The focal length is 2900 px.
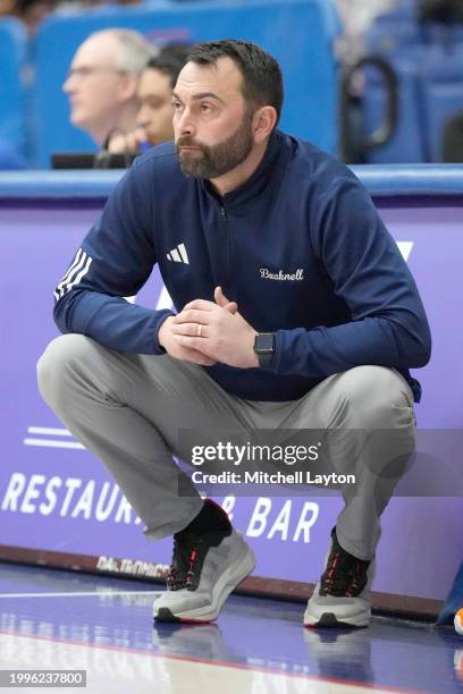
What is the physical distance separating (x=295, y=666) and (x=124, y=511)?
2.57 m

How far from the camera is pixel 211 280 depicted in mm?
7695

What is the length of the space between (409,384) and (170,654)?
117cm

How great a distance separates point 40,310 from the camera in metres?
9.70

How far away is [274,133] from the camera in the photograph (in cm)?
763

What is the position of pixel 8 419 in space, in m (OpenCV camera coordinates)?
(-0.74, 0.24, 9.58)

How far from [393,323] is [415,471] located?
39.1 inches

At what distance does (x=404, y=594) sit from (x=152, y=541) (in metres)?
1.12

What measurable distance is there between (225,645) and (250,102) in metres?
1.48

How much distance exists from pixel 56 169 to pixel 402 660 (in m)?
5.20

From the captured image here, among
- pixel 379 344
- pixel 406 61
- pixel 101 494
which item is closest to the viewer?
pixel 379 344

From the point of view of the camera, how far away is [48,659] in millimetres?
6316

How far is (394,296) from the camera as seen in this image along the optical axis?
7.08m

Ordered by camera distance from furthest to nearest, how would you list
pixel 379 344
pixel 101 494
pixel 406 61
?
pixel 406 61
pixel 101 494
pixel 379 344

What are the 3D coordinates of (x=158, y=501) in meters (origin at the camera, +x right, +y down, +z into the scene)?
(-0.19, 0.41, 7.66)

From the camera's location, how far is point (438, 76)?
63.7ft

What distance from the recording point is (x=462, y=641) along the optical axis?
7.21 metres

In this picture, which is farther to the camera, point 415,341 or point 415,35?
point 415,35

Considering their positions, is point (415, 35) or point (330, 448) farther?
point (415, 35)

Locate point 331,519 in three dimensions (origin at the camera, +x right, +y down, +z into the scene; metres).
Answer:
(0.29, 0.49, 8.23)

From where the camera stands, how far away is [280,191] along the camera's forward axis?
7.50 m

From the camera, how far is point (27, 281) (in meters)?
9.84

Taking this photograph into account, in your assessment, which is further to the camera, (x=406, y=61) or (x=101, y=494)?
(x=406, y=61)
